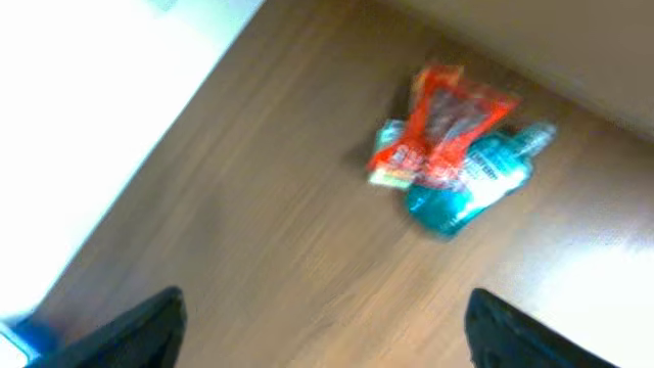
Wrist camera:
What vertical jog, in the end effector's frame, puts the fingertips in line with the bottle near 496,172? Shift 7.9 centimetres down.
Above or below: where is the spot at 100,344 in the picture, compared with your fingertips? In the picture, the spot at 100,344 is below the fingertips.
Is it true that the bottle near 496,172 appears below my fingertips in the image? No.
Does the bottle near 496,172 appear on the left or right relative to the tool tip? Right!
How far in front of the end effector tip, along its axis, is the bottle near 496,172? Roughly 29.0 centimetres ahead of the tips.
